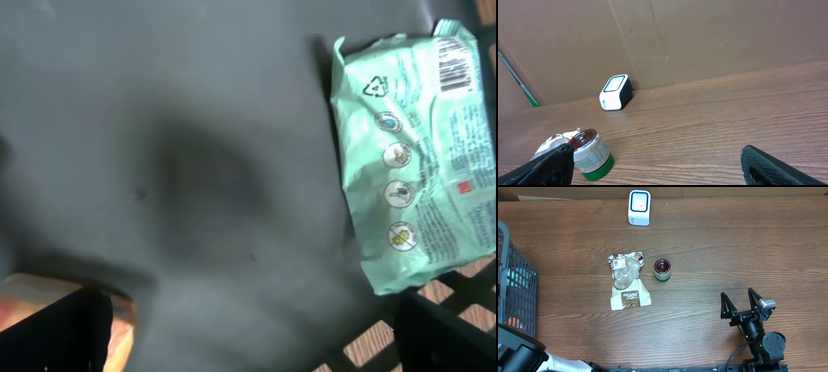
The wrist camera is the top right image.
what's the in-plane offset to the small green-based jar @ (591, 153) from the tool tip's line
13.2 centimetres left / 16.2 centimetres down.
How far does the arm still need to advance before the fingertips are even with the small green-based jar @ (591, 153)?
16.2 centimetres.
